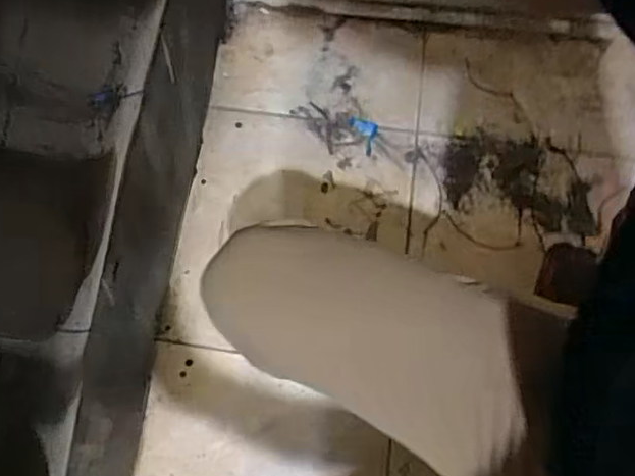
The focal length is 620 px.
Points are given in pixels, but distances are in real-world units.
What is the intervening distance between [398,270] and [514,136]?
0.56 m

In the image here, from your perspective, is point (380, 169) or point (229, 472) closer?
point (229, 472)

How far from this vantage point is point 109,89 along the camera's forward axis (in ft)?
3.79

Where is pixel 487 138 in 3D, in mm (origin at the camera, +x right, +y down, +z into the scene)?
(271, -159, 1070)

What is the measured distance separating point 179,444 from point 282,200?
0.40 meters

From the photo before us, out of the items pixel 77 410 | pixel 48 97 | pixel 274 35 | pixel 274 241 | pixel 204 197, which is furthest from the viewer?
pixel 48 97

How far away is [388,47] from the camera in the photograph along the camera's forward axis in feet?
3.65

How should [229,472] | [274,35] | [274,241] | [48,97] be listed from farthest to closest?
1. [48,97]
2. [274,35]
3. [229,472]
4. [274,241]

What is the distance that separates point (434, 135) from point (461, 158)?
57mm

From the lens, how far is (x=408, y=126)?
41.60 inches

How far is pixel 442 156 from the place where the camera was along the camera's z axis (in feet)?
3.43

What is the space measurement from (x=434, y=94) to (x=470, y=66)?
8.3cm

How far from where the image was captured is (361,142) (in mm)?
1036

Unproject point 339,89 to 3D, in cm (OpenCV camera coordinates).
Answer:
(3.4, -24.5, 107.0)

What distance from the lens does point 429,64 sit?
1105 millimetres

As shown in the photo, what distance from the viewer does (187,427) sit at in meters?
0.84

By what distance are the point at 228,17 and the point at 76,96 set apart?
0.39 meters

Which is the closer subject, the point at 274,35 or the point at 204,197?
the point at 204,197

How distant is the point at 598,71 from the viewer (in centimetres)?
114.0

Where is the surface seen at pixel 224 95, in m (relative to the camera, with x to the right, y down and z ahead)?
(-0.157, -0.236, 1.047)

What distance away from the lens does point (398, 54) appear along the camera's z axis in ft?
3.63

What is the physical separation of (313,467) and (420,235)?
383mm

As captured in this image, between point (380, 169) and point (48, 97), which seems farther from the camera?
point (48, 97)
